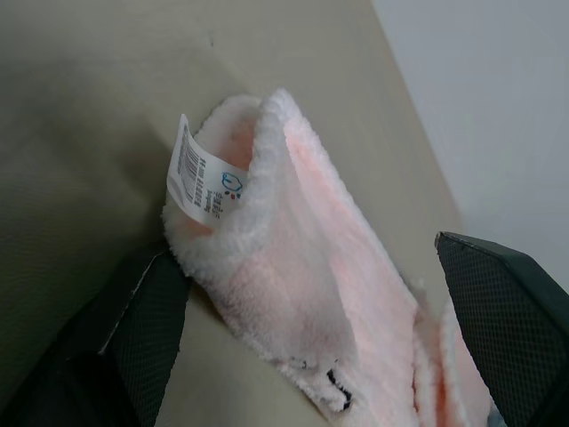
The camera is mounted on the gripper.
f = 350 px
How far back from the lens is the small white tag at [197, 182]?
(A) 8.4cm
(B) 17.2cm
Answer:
A
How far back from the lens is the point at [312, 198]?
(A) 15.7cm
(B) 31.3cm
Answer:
A
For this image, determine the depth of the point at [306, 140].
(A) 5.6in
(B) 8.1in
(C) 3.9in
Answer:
A
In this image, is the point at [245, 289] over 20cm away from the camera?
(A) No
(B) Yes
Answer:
A
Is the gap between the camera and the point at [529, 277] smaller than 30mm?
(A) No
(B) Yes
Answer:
A
